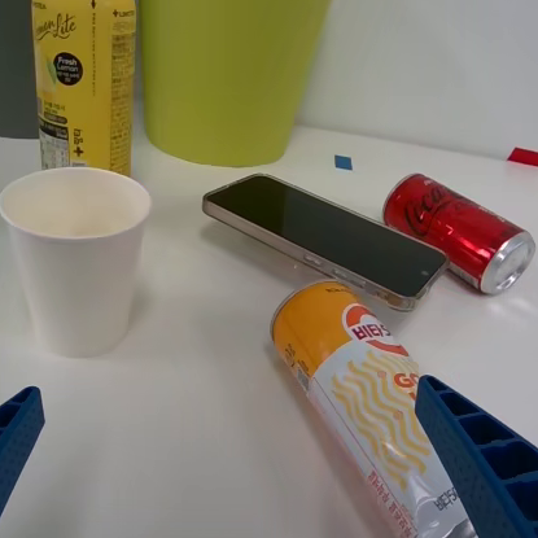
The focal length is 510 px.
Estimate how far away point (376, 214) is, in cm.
46.4
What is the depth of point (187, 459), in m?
0.229
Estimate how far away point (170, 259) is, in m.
0.359
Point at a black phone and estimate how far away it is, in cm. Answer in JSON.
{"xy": [324, 239], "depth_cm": 33.4}
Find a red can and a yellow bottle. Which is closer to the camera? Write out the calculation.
Red can: at (459, 232), depth ≈ 37.1 cm
Yellow bottle: at (83, 53), depth ≈ 30.5 cm
Comparison: 30.5 < 37.1
Answer: yellow bottle
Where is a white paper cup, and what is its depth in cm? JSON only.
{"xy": [74, 262], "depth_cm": 22.6}
